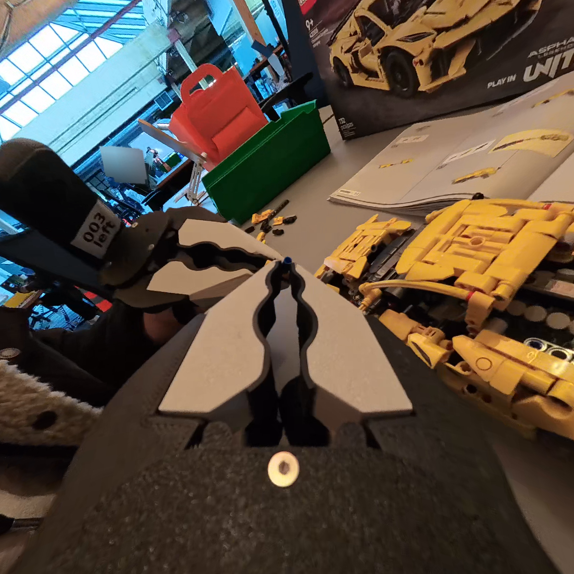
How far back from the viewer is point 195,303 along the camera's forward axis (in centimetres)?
16.9

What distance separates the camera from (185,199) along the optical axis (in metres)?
1.341

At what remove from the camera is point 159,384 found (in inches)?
2.75

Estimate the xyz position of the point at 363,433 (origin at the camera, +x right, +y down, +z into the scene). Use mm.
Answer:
(17, 33, 58)

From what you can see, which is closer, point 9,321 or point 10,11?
point 9,321

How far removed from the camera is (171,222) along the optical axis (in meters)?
0.208

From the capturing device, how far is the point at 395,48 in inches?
15.18

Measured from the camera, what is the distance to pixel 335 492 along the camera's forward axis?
0.150 feet

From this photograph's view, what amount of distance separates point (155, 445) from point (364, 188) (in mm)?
393

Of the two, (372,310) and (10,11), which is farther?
(10,11)

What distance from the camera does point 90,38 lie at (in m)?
4.754

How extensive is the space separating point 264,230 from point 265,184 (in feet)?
0.464

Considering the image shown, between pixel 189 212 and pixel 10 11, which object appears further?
pixel 10 11

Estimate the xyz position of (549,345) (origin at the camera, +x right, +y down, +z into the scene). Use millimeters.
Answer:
(115, 25, 112)

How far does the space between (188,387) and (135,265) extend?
15.8cm

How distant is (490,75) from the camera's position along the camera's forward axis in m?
0.330

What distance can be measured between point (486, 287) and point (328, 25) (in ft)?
1.757
